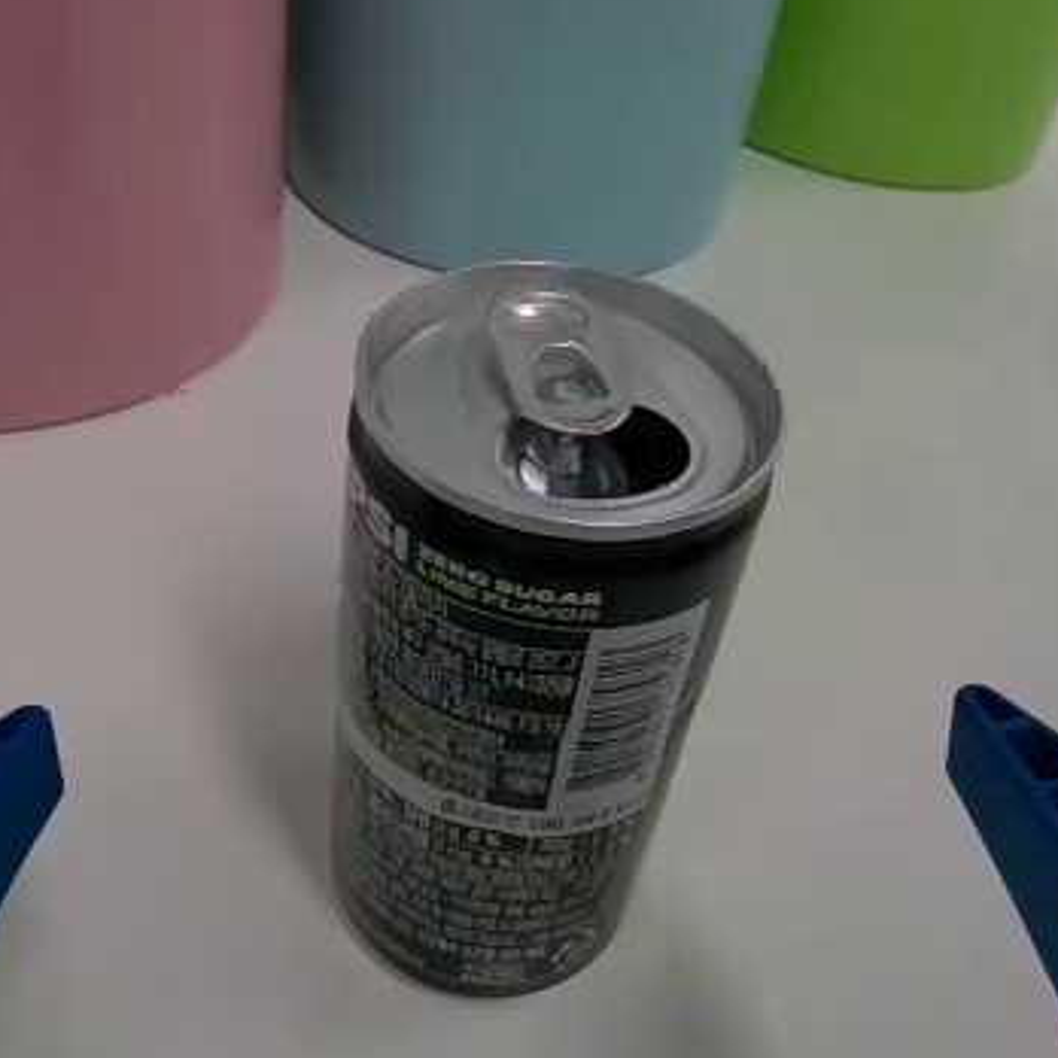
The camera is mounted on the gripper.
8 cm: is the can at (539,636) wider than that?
no
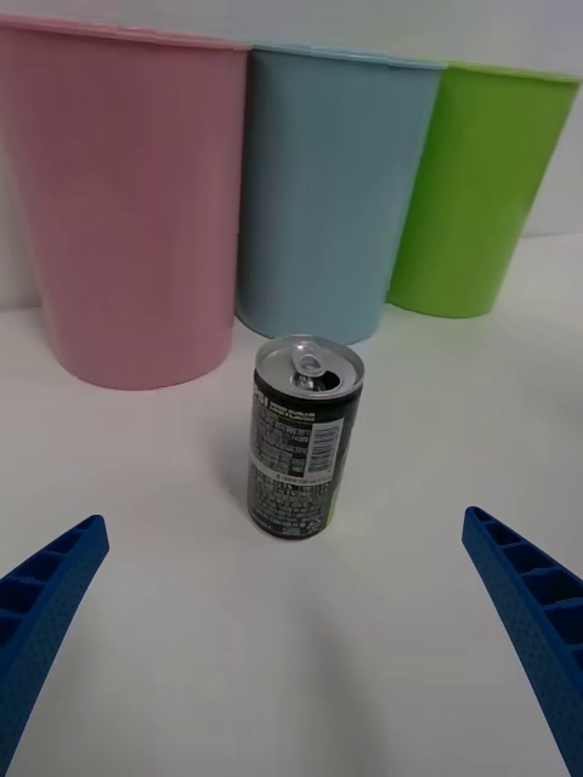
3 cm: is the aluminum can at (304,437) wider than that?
yes
